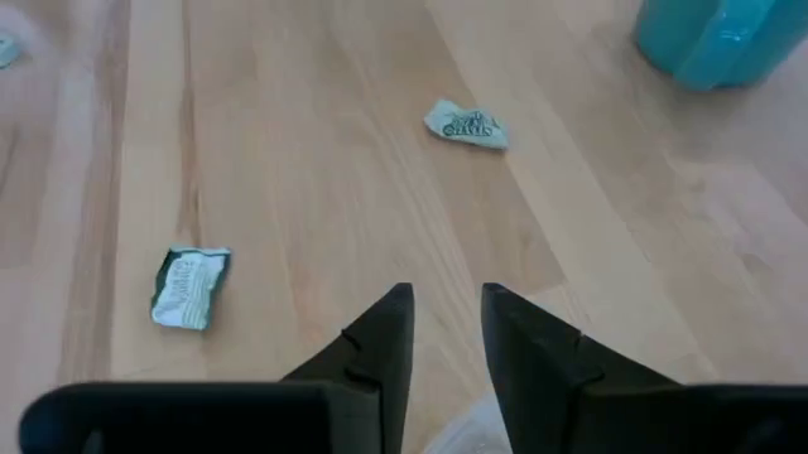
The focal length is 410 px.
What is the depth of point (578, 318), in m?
0.205
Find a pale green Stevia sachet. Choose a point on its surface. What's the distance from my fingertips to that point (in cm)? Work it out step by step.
Where the fingertips would meet: at (445, 297), depth ≈ 10.9 cm
Pale green Stevia sachet: at (192, 273), depth ≈ 21.6 cm
Ahead = object depth − fingertip depth = 21.6 − 10.9 = 10.7 cm
Right of the fingertips ≈ -12.4 cm
Down from the fingertips ≈ 0.5 cm
Straight-line distance = √(ahead² + right² + down²) = √(10.7² + (-12.4)² + 0.5²) = 16.4 cm
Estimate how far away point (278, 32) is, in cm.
31.5
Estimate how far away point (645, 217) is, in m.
0.231
